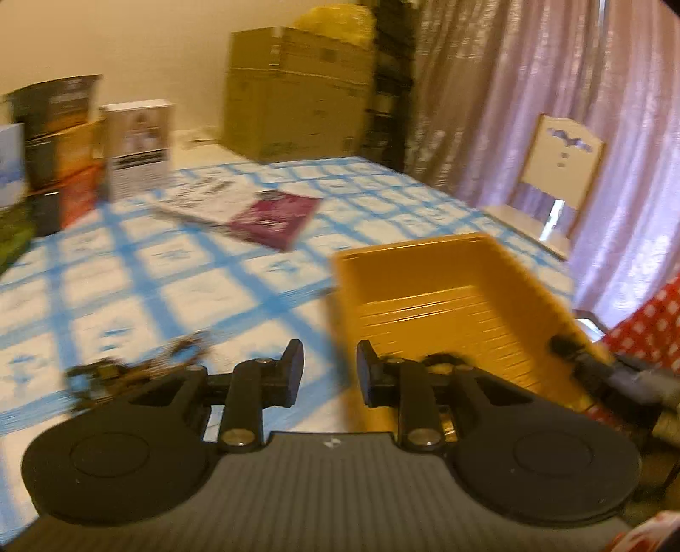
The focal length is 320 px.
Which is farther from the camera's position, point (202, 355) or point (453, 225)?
point (453, 225)

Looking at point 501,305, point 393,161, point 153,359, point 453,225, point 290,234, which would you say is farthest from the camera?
point 393,161

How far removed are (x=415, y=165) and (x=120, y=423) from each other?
76.70 inches

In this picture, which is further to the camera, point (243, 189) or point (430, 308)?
point (243, 189)

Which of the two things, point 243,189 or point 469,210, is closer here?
point 243,189

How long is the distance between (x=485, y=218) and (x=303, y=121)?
0.58 metres

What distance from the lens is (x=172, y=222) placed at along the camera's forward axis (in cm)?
46.3

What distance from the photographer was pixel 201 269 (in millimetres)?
376

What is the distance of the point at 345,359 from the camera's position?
29.9 centimetres

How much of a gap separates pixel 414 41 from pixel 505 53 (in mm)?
595

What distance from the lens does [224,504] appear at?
4.0 cm

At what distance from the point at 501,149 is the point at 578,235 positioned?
595 mm

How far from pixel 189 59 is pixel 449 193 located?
4.869ft

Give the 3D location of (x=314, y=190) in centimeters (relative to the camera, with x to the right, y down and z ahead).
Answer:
(-3.7, -17.5, 69.0)

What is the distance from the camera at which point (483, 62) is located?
127.8cm

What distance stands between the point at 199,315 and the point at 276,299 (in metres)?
0.09

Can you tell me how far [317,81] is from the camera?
786 mm

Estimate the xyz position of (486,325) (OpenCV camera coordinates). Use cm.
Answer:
(17.8, 6.5, 32.8)

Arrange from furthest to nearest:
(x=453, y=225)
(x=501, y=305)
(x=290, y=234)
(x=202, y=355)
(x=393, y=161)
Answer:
(x=393, y=161)
(x=453, y=225)
(x=290, y=234)
(x=501, y=305)
(x=202, y=355)

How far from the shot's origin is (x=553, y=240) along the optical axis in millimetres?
1046

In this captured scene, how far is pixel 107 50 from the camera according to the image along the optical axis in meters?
0.66

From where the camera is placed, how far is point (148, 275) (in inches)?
13.53

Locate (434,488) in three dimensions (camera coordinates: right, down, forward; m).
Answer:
(0.018, 0.039, 0.044)
